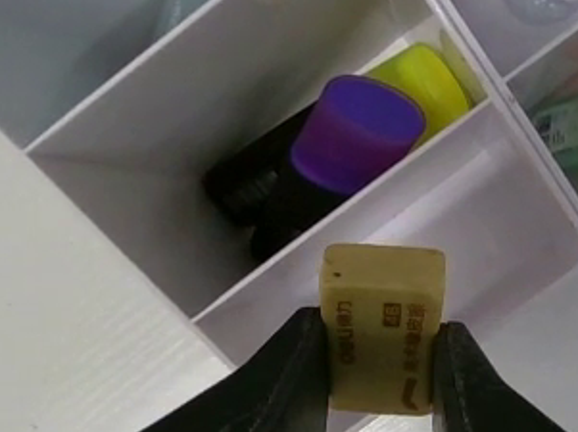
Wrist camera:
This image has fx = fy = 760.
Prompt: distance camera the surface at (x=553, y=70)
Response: around 20 centimeters

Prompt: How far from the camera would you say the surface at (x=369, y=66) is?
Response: around 27 centimeters

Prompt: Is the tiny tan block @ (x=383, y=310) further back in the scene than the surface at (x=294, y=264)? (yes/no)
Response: no

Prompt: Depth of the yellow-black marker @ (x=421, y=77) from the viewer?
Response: around 19 centimeters

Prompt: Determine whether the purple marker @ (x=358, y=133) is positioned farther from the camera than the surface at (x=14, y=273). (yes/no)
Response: no

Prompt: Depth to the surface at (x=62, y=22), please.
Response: around 22 centimeters

